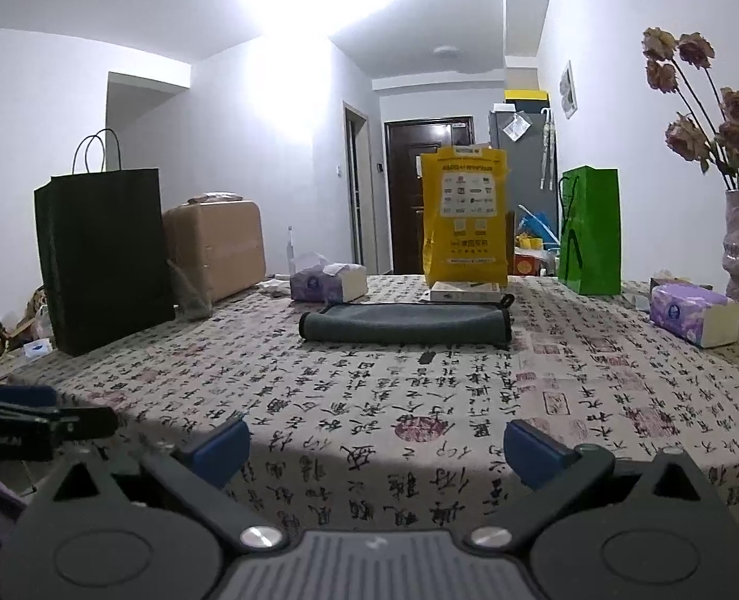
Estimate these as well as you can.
How far is the surface at x=618, y=143 from me, looking through this camera?
about 1.38 meters
How far is the surface at x=618, y=143 located from the surface at x=387, y=97?
about 4.07 meters
Distance of the surface at x=411, y=27 from the lens?
about 3.08 meters
I want to know how far the surface at x=70, y=235 is from the camera.
about 0.53 meters
Let me know whether the surface at x=416, y=120 is farther from the camera than 3 meters. Return a boolean.
true
camera to the surface at x=613, y=363 distance pls
about 0.39 meters
How much further from the lens than the surface at x=707, y=333 is the surface at x=387, y=97?
about 4.42 meters
